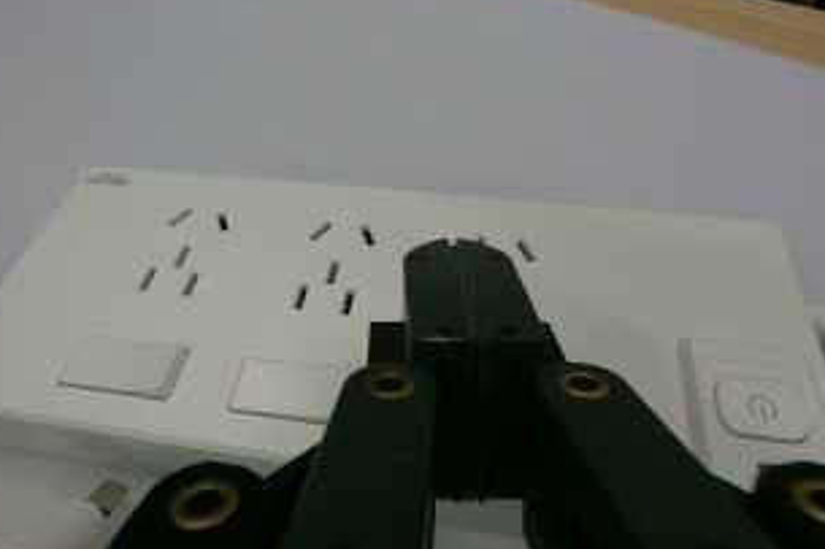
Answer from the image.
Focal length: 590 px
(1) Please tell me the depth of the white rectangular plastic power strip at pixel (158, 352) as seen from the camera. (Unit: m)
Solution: 0.143 meters.
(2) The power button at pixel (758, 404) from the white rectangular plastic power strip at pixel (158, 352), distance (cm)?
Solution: 13.8 centimeters.
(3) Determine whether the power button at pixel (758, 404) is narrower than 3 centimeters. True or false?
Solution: True.
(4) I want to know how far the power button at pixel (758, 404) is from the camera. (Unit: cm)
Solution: 12.6 centimeters.
